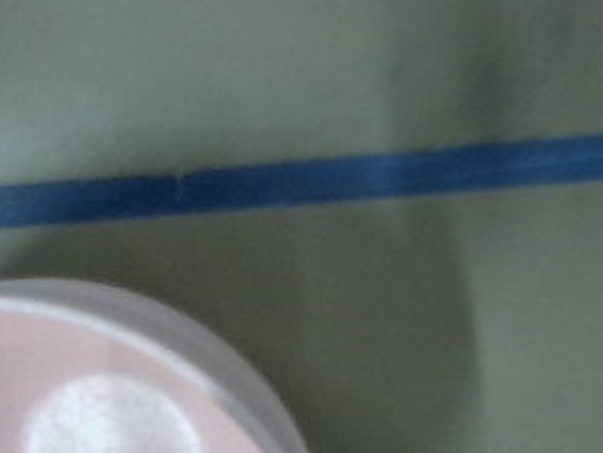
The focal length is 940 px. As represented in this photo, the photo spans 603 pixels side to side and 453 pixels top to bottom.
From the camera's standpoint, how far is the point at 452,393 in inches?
8.43

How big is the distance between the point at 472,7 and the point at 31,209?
0.353 ft

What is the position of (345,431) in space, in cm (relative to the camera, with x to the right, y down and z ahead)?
(1.0, 4.7, 22.0)

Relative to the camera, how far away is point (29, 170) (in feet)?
0.70

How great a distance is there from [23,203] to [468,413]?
0.366ft

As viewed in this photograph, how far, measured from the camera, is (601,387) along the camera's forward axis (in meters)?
0.21

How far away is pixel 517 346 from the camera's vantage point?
0.687 feet

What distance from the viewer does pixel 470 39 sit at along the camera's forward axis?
7.58 inches

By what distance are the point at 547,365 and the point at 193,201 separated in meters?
0.09

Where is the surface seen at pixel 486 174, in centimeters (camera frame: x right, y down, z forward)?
(4.0, -1.1, 20.0)

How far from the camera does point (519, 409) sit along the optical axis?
213 mm

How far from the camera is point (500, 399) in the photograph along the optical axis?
0.21 m

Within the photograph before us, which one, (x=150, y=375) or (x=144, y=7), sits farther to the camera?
(x=150, y=375)

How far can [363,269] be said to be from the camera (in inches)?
8.22

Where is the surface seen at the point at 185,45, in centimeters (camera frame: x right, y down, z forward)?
(-2.5, -3.9, 20.0)

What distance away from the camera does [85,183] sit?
0.21 m

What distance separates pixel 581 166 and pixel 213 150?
7.9 cm

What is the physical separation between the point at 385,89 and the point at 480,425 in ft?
0.26

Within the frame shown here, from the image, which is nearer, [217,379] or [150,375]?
[217,379]

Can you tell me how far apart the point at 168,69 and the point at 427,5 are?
0.06 metres
